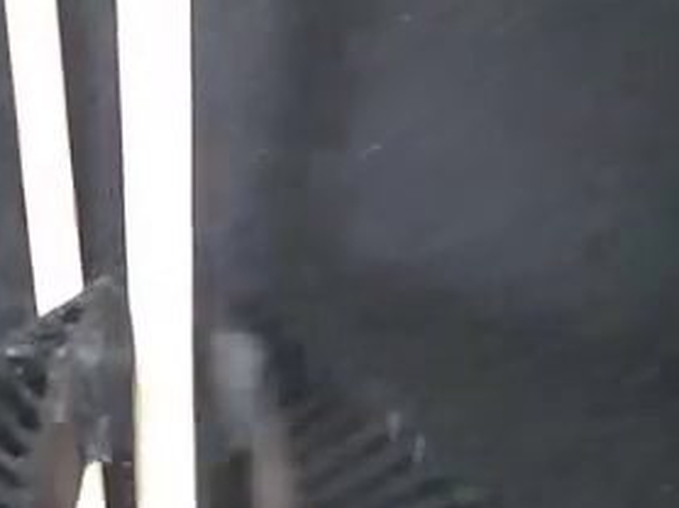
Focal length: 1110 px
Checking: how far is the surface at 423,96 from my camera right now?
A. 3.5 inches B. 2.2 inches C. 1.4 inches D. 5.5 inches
D
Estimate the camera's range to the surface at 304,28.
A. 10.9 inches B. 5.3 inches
B
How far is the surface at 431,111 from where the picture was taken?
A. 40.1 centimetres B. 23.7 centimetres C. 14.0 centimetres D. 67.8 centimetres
C
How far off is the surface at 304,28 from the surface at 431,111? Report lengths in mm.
19 millimetres.
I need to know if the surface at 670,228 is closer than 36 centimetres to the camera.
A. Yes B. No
A
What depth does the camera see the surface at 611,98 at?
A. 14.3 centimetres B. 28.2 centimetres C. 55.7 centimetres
A
